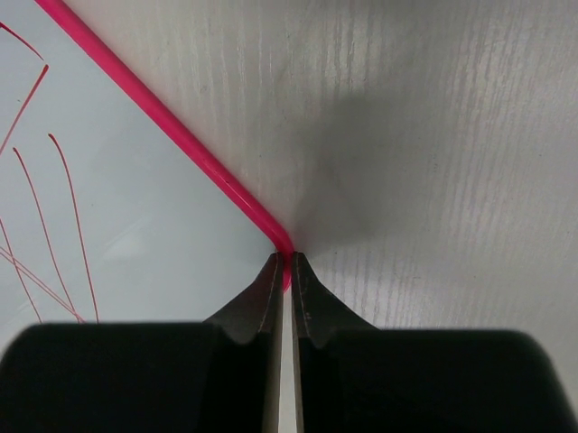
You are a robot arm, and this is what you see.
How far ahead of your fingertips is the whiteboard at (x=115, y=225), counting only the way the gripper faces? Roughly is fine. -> 3 cm.
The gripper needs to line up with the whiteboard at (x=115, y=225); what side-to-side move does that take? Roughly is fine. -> Left by 8 cm.
